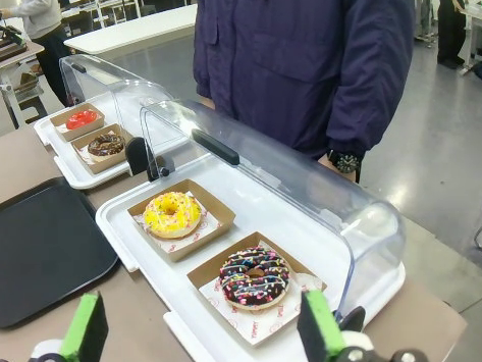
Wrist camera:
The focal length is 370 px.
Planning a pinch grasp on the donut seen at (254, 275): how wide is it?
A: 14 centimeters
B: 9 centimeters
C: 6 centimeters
B: 9 centimeters
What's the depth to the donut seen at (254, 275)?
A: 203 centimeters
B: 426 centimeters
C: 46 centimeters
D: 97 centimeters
C: 46 centimeters
